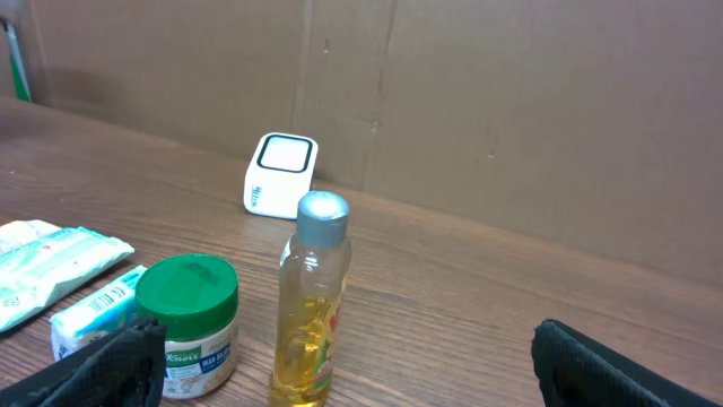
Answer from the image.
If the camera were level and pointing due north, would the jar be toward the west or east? west
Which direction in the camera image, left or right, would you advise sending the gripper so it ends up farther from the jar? right
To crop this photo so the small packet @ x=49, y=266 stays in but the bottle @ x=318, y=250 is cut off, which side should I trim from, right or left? right
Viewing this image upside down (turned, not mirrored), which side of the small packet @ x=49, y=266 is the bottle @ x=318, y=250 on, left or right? left
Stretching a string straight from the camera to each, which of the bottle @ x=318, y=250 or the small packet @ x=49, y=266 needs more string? the small packet
